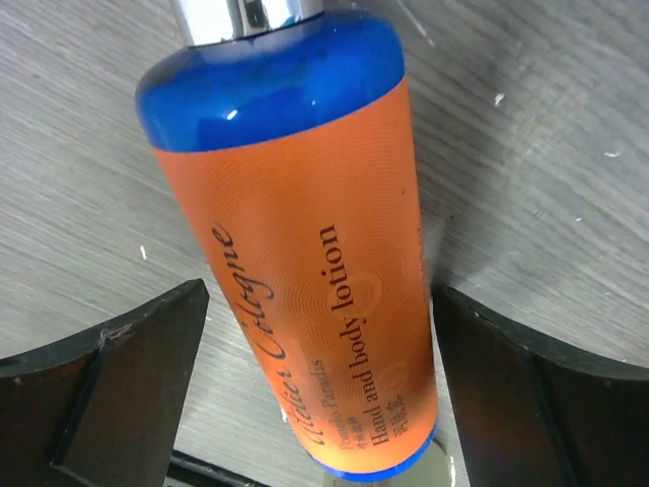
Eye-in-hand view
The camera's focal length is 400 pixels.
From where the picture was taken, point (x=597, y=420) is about 2.4 inches away.
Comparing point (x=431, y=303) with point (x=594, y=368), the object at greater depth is point (x=431, y=303).
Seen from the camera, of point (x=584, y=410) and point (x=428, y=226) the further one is point (x=428, y=226).
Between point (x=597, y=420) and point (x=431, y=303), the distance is 3.6 inches.
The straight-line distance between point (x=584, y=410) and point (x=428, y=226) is 3.0 inches.
